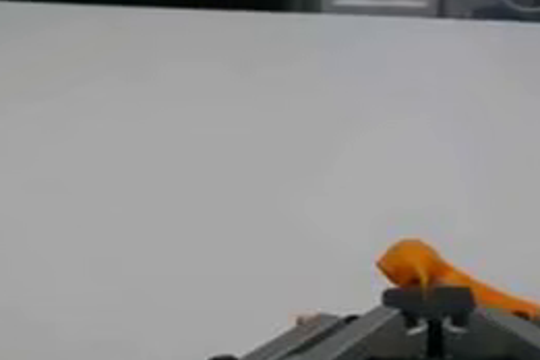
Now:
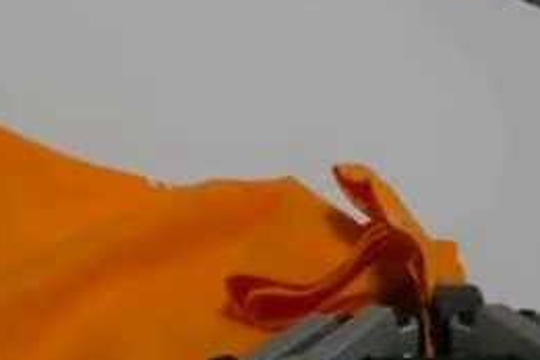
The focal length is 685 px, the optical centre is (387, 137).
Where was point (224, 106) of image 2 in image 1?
[375, 188]
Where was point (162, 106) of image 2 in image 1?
[323, 203]
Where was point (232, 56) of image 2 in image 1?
[364, 146]
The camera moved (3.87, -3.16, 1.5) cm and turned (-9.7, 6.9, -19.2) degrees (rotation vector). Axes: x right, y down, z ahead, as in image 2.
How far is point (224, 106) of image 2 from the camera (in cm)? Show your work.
Match in image 1: (375, 188)
Lens distortion: small
Corrected for the turn = (375, 188) rotated by (9.7, -6.9, 19.2) degrees = (296, 53)
Shift in x = 296 - 224 = 72 px
Pixels from centre = 296 - 387 = -91 px
Depth = (focal length · move right - pixels from centre · move ahead) / shift = (685 · 3.87 - (-91) · 1.5) / 72 = (2650.95 - (-136.5)) / 72 = 2787.45 / 72 = 38.7 cm
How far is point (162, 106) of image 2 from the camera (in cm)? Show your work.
Match in image 1: (323, 203)
Lens distortion: small
Corrected for the turn = (323, 203) rotated by (9.7, -6.9, 19.2) degrees = (241, 50)
Shift in x = 241 - 162 = 79 px
Pixels from centre = 241 - 387 = -146 px
Depth = (focal length · move right - pixels from centre · move ahead) / shift = (685 · 3.87 - (-146) · 1.5) / 79 = (2650.95 - (-219)) / 79 = 2869.95 / 79 = 36.3 cm
